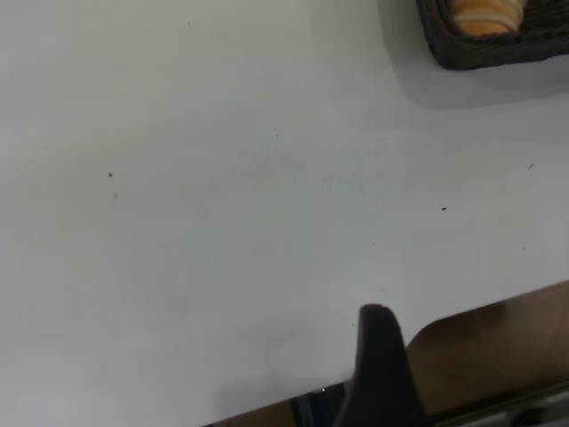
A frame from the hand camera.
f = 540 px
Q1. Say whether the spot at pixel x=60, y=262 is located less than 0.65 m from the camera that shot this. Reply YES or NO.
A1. YES

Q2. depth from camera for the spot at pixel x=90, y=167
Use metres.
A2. It's 0.493 m away.

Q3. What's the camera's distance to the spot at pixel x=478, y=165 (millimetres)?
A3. It's roughly 485 mm from the lens.

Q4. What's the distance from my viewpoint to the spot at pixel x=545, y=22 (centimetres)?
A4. I'd estimate 50.9 cm.

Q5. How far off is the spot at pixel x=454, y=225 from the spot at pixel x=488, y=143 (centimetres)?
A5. approx 8.2 cm

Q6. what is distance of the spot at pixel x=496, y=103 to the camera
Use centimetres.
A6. Roughly 49.8 cm.

